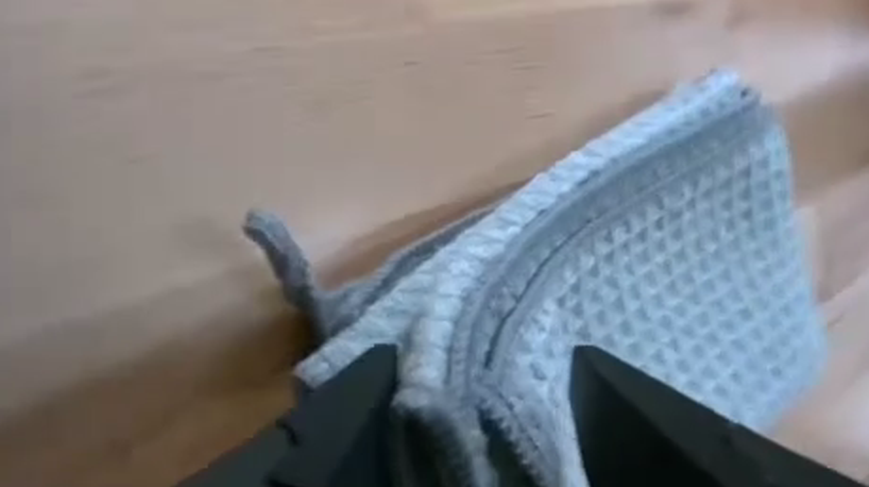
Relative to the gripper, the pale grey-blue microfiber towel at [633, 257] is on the right.
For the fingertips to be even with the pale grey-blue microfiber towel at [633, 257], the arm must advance 6.3 centimeters.
